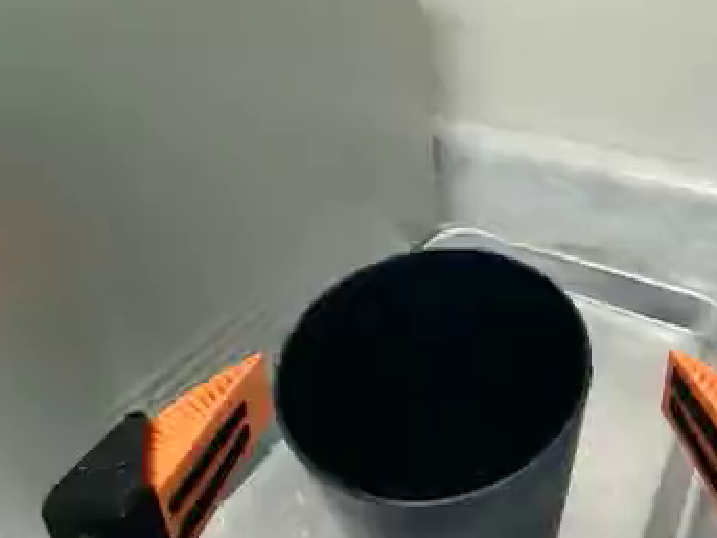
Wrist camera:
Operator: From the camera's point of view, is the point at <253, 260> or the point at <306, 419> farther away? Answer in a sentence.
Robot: From the camera's viewpoint, the farther of the point at <306, 419> and the point at <253, 260> is the point at <253, 260>.
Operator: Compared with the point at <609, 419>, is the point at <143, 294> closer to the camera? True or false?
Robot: True.
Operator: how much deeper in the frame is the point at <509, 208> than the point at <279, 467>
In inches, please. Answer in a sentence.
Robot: Depth-wise, the point at <509, 208> exceeds the point at <279, 467> by 3.7 in.
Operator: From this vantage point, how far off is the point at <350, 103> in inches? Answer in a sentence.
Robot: The depth of the point at <350, 103> is 11.7 in.
